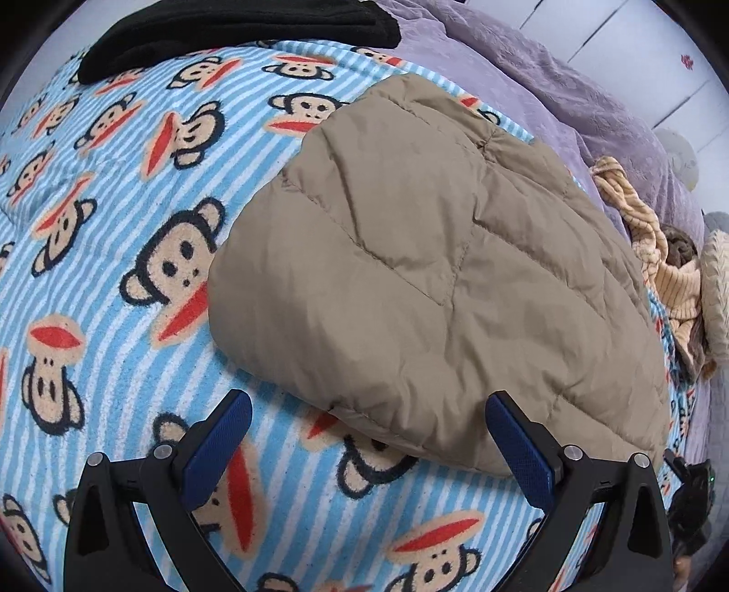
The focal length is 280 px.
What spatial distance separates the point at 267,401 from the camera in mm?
136

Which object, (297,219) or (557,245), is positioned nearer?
(297,219)

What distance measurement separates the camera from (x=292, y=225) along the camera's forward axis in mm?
112

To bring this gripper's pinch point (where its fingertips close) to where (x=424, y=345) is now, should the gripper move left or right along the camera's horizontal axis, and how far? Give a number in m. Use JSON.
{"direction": "right", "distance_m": 0.026}

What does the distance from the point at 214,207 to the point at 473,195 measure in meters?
0.159

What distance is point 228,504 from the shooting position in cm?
11.1

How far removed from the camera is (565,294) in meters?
0.139

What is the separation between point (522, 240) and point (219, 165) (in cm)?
20.0

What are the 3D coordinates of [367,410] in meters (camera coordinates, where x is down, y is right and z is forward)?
(0.040, 0.000, 0.110)

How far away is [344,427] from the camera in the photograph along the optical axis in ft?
0.477

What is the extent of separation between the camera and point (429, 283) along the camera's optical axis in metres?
0.134

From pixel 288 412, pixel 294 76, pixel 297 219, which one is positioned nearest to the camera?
pixel 297 219

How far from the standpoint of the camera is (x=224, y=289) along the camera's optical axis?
11.0 centimetres

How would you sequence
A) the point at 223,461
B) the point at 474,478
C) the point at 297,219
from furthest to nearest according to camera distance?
the point at 474,478 → the point at 297,219 → the point at 223,461

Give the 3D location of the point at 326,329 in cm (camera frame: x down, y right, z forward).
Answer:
(0.7, -1.5, 10.3)

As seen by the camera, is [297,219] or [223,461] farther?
[297,219]

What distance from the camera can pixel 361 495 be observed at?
0.442ft

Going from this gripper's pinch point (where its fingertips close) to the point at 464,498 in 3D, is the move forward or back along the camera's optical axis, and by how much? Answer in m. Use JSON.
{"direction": "forward", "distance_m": 0.022}

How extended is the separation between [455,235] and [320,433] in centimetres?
12.9

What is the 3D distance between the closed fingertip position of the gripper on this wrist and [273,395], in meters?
0.050

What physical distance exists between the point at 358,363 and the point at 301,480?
8.1cm

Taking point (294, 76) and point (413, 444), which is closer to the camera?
point (413, 444)

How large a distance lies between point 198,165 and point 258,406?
161 millimetres

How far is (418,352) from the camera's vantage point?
0.392 feet

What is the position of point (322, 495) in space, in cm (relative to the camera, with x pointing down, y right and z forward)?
(10.0, -2.4, 12.9)

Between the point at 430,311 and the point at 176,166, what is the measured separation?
192mm

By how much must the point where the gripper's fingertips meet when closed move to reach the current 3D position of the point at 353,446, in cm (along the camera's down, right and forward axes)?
(4.0, -0.7, 1.2)
